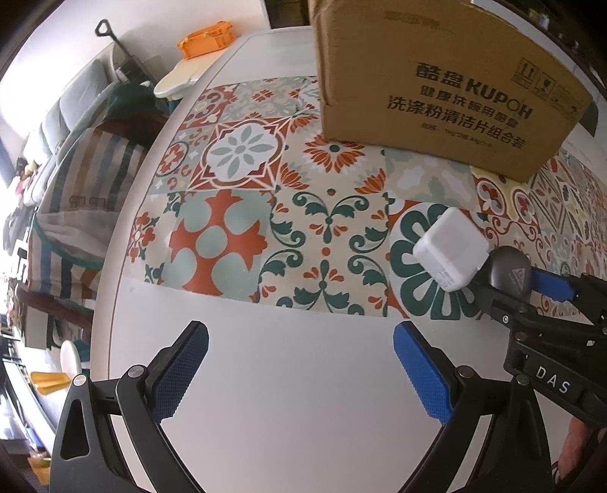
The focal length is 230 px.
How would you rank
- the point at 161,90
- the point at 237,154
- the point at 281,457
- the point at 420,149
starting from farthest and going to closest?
the point at 161,90
the point at 237,154
the point at 420,149
the point at 281,457

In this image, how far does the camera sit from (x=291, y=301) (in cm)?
15.8

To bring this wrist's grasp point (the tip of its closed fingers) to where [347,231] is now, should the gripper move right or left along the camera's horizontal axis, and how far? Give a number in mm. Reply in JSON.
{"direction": "right", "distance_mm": 34}

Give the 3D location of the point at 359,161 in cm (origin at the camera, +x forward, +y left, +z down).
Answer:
(18.7, -5.1, -8.4)

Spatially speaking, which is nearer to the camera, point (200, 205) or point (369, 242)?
point (369, 242)

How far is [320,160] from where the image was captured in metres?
0.191

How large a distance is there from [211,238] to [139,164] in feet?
0.844

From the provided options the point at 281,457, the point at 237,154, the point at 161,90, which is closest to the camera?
the point at 281,457

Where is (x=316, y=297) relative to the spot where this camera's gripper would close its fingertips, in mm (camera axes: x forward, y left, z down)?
(26, -11, -8)

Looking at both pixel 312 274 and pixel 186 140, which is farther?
pixel 186 140

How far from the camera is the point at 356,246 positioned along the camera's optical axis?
16.4cm

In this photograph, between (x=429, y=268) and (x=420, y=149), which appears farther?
(x=420, y=149)

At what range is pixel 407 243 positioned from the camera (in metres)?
0.160

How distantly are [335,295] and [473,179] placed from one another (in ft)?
0.572

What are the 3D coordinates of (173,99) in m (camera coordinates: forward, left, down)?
(0.849, 0.645, -0.801)

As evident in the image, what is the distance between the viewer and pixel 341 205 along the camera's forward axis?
0.175 meters

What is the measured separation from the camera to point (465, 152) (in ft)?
0.517

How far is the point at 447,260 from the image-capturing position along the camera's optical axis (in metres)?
0.123

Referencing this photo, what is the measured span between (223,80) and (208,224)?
265 mm

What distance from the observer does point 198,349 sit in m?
0.096

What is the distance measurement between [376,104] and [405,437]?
246 mm

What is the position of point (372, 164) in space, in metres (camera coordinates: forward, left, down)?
(0.184, -0.062, -0.081)

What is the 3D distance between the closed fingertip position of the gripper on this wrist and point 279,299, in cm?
3.3

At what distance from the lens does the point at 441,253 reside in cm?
12.5

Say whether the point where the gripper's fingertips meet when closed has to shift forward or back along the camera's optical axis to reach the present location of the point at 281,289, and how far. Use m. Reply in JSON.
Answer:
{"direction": "forward", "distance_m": 0.031}

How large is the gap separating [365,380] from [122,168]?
1.339ft

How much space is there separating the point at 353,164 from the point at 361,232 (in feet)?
0.212
